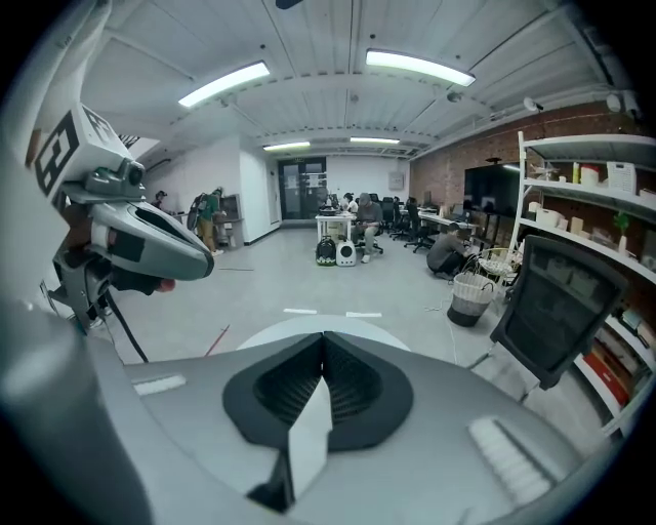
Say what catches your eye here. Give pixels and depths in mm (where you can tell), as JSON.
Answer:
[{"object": "office chair", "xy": [560, 298]}, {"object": "table", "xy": [306, 327], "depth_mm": 448}]

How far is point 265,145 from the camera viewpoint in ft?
10.717

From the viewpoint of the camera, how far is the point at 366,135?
3.052 m

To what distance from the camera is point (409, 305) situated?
57.52 inches

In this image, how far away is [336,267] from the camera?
2373 millimetres

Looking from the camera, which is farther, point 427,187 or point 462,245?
point 427,187

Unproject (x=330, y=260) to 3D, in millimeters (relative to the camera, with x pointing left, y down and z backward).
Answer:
(-73, 65, -2360)

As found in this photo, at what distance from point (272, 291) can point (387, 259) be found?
1.923 meters

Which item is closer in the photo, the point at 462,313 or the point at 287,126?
the point at 462,313

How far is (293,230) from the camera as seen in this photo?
5070 mm

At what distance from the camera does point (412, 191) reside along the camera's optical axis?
4.354 meters

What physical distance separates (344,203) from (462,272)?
268.1 centimetres

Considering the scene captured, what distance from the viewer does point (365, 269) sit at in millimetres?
2274

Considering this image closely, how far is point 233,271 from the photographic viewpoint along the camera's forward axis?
7.440ft

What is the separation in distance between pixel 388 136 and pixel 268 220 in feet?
12.988

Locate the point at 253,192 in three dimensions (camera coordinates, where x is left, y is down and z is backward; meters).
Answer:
(1.843, -1.648, -3.585)

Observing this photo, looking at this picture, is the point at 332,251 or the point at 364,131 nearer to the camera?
the point at 332,251

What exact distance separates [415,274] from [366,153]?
385.0 cm
